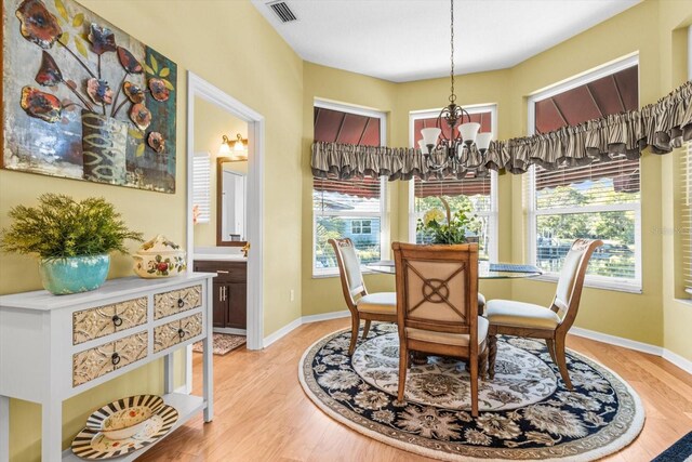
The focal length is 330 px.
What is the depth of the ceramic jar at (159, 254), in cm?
170.9
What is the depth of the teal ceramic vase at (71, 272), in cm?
127.7
